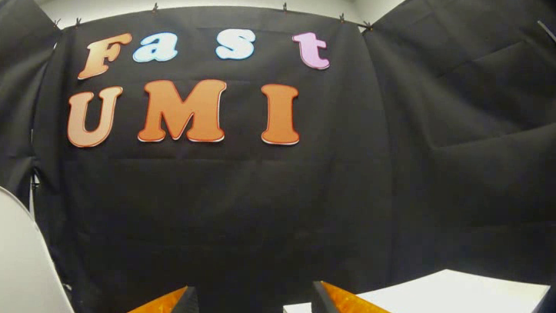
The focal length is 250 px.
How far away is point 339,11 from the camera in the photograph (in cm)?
137.5

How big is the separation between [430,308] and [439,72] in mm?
1006

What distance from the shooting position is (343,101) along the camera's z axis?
1132 millimetres

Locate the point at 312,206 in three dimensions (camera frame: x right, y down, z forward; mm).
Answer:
(148, 239, 1021)

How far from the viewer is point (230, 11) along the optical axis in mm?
1158

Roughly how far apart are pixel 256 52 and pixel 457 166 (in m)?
1.057

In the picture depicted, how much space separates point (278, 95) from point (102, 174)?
911mm

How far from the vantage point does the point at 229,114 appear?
3.419 feet

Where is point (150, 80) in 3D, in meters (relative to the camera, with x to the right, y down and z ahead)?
(-0.600, -0.441, 1.031)

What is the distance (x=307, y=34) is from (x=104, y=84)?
1.108 m

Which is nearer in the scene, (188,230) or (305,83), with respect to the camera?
(188,230)

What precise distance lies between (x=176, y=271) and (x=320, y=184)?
77.5 cm

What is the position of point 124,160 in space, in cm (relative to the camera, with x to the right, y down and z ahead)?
(-68.2, 0.3, 96.2)

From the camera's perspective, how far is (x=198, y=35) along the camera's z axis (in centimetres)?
110.1

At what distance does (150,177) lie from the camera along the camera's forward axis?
96.4 cm

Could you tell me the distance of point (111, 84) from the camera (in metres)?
1.006

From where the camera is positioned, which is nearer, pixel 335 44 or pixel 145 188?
pixel 145 188

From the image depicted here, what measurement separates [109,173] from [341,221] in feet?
3.538

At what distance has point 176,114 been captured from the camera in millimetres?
1015

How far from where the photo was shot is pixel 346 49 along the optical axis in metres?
1.199
